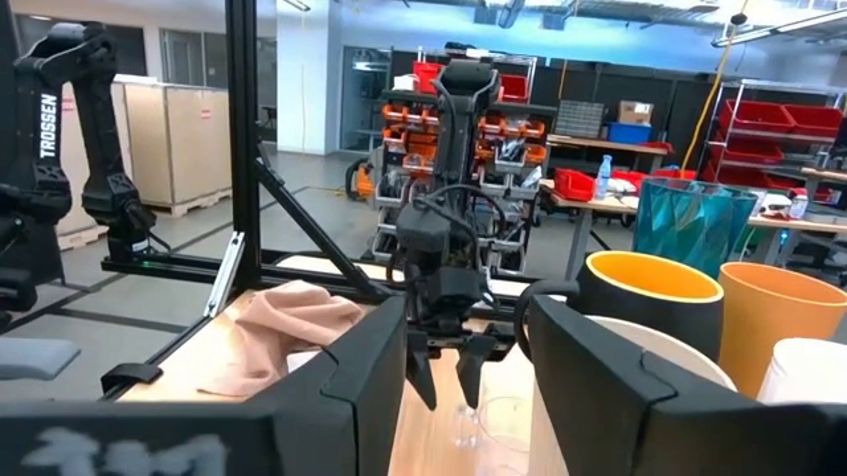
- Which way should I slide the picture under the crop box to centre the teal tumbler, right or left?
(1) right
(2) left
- 2
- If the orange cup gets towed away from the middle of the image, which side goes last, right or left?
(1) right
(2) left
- 2
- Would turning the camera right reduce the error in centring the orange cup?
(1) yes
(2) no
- 1
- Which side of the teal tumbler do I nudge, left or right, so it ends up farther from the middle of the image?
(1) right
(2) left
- 2
